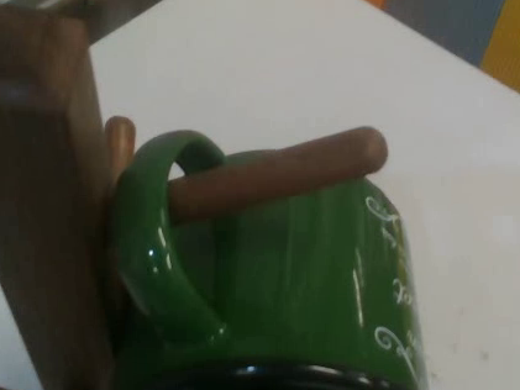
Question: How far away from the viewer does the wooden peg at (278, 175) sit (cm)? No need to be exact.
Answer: Roughly 15 centimeters.

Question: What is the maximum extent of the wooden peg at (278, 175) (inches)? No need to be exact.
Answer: Roughly 2 inches.

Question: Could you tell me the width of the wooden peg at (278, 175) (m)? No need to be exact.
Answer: Roughly 0.01 meters.

